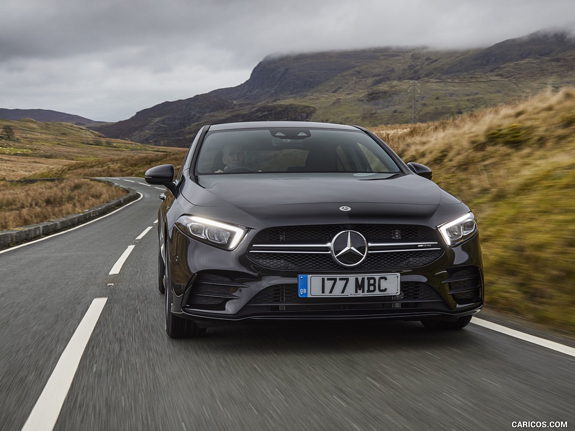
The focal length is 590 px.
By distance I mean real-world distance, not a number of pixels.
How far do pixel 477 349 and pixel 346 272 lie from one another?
1.03 meters

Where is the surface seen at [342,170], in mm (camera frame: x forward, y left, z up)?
(5059, -477, 385)

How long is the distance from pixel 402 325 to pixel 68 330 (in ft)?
8.44

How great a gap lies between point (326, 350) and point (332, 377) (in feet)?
1.76

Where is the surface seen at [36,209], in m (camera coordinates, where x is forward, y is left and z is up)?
(20.27, 8.66, 0.22)

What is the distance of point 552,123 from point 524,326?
27.7 feet

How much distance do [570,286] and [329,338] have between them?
2292 millimetres

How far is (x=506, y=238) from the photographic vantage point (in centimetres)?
657

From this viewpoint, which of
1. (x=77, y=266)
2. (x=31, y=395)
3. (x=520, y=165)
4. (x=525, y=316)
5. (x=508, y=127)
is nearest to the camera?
(x=31, y=395)

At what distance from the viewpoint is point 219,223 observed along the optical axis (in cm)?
367

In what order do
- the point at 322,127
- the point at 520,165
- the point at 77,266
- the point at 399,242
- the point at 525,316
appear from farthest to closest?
the point at 520,165 → the point at 77,266 → the point at 322,127 → the point at 525,316 → the point at 399,242

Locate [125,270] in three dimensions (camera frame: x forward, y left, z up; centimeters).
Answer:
(763, 211, -71)

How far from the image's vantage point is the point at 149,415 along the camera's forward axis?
2.73m

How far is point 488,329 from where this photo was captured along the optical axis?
14.1 ft

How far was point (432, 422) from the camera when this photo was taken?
2.59m

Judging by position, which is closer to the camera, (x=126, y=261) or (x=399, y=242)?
(x=399, y=242)

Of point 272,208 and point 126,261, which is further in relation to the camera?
point 126,261

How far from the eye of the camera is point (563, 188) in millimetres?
7273

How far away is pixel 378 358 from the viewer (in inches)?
140

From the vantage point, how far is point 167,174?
5062 millimetres

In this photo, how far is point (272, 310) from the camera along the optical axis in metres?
3.57

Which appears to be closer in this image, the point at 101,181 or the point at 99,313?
the point at 99,313

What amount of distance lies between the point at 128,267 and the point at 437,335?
495 cm
